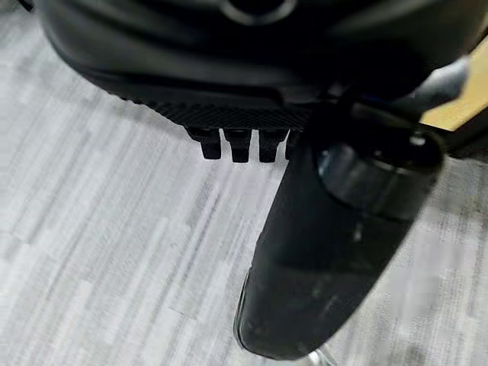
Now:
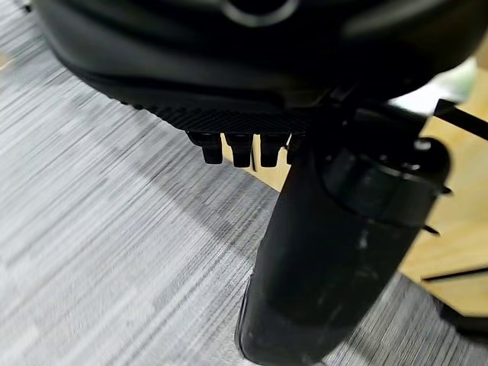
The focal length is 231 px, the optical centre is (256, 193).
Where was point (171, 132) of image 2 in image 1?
hidden
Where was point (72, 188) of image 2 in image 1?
[63, 158]
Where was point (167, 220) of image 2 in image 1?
[169, 156]
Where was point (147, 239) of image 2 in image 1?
[157, 175]
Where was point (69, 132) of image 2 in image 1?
[34, 111]
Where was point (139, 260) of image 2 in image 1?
[158, 194]
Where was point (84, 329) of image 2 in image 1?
[130, 261]
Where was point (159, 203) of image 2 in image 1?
[156, 144]
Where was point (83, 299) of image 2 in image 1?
[119, 240]
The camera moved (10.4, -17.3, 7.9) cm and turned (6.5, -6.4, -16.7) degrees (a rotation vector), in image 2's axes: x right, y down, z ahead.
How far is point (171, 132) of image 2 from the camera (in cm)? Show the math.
Same point in image 1: hidden, so can't triangulate
Estimated depth ≈ 81.4 cm
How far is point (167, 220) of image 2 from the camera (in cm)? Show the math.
Same point in image 1: (169, 156)
Lens distortion: small
Corrected for the turn = (169, 156) rotated by (-6.5, 6.4, 16.7) degrees = (208, 164)
Disparity in y = 164 - 220 = -56 px
Pixels from centre = 164 - 193 = -29 px
Depth = (focal length × move down - pixels from centre × move ahead) / disparity = (231 × (-17.3) - (-29) × 7.9) / (-56) = (-3996.3 - (-229.1)) / (-56) = -3767.2 / (-56) = 67.3 cm
